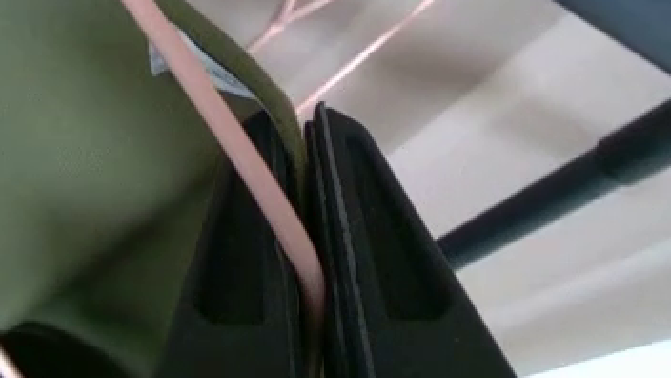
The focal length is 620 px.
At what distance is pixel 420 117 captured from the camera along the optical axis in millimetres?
642

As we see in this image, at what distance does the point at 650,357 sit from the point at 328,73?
77.0 cm

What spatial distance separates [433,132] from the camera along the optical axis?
2.195ft

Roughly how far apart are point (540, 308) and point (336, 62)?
0.629 m

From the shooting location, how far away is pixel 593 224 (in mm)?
843

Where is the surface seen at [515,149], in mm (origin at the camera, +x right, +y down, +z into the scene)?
(198, -44, 716)

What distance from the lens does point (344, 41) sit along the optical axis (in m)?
0.532

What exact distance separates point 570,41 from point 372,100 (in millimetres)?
180

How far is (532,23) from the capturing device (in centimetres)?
53.3

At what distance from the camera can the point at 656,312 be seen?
38.47 inches

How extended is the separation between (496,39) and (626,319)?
633 millimetres

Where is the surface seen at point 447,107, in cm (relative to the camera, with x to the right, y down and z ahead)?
(10.9, -8.1, 63.2)

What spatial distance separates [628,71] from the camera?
0.601 m

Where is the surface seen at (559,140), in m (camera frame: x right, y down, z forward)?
(0.239, -0.053, 0.702)

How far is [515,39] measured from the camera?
0.548 metres

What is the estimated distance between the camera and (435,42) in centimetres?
54.4
